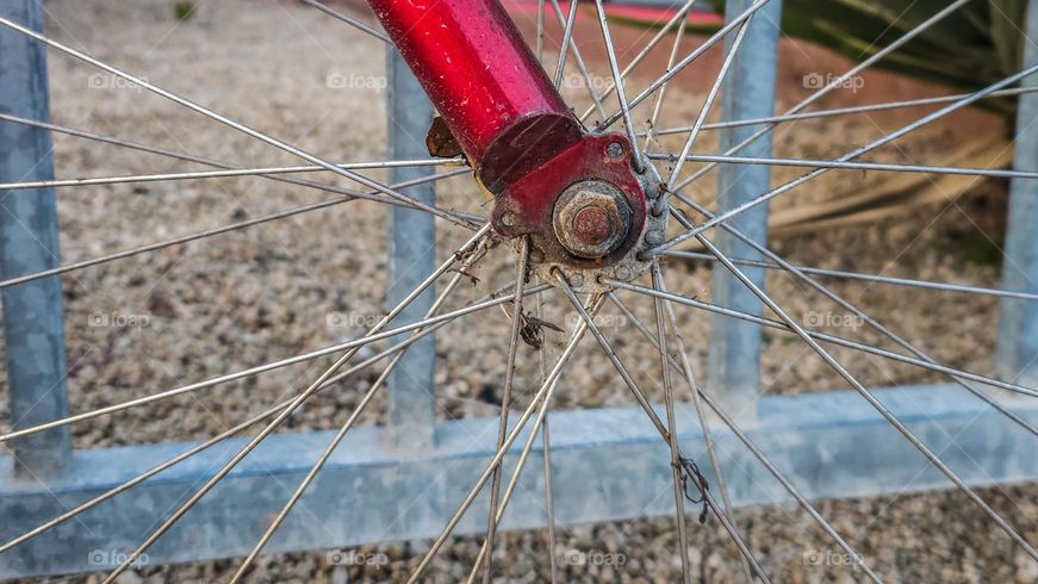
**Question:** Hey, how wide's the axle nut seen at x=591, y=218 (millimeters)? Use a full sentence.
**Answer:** The real width of the axle nut seen at x=591, y=218 is roughly 18mm.

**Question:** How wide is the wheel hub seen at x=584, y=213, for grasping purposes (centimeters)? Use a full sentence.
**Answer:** The true width of the wheel hub seen at x=584, y=213 is 3.8cm.

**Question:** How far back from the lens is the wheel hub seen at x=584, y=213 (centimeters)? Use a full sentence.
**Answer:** Measured from the camera, the wheel hub seen at x=584, y=213 is 35.2cm away.

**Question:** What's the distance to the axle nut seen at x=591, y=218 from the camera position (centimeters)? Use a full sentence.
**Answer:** The axle nut seen at x=591, y=218 is at a depth of 35.1cm.

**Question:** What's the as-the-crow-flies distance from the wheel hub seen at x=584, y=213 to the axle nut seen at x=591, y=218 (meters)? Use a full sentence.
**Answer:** A string stretched from the wheel hub seen at x=584, y=213 to the axle nut seen at x=591, y=218 would measure 0.002m.

